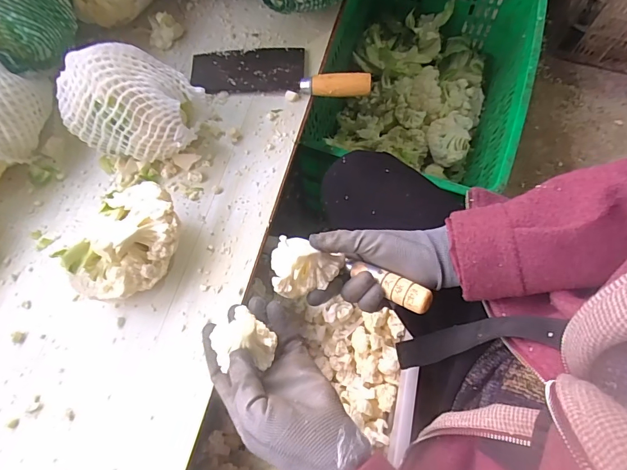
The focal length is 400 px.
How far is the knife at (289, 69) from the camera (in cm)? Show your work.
Edge pixels: (192, 69), (371, 76)
True size across the view ≈ 26.8 cm
Size in the image = √((371 - 192)² + (76 - 69)²) = 179 px
Distance = focal length · true size / size in the image = 400 · 26.8 / 179 = 59.9 cm
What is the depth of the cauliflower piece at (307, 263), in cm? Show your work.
Edge pixels: (270, 266), (344, 266)
True size across the view ≈ 7.6 cm
Size in the image = 344 - 270 = 74 px
Distance = focal length · true size / size in the image = 400 · 7.6 / 74 = 41.1 cm
